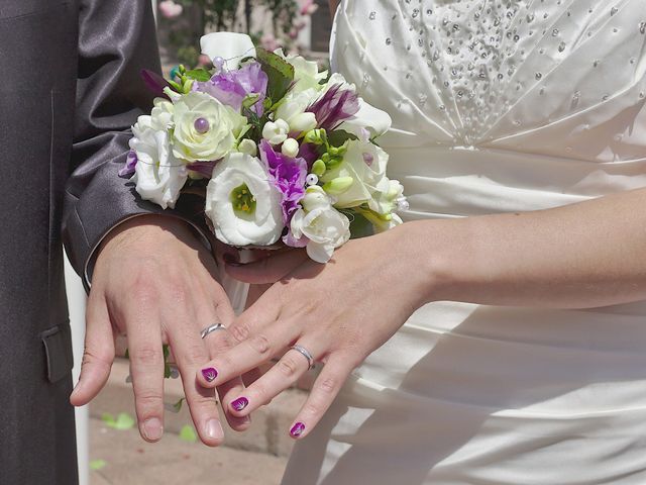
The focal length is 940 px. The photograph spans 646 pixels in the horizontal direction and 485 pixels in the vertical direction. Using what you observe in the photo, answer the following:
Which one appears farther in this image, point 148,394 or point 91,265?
point 91,265

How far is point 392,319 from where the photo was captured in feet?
4.59

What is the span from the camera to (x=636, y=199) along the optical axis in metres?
1.46

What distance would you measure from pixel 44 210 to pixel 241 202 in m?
0.51

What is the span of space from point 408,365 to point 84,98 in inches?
32.3

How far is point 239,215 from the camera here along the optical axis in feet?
4.66

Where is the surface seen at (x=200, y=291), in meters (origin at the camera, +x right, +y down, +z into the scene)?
(-0.19, 0.08, 1.46)

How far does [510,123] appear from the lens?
5.50 ft

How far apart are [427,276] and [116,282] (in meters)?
0.47

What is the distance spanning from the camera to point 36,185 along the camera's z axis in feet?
5.69

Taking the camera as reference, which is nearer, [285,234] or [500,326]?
[285,234]

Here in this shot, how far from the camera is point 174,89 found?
1518mm

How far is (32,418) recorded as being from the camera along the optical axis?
5.77 feet

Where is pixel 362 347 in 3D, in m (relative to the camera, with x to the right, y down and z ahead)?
(0.06, 0.15, 1.39)

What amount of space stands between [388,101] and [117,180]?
52 centimetres

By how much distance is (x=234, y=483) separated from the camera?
4371mm

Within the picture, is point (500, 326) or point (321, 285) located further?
point (500, 326)

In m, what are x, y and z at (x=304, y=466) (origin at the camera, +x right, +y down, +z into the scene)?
(-0.04, 0.45, 1.91)

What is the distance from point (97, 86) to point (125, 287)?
586 mm

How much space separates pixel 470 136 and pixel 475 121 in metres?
0.03

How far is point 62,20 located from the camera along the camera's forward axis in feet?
5.78
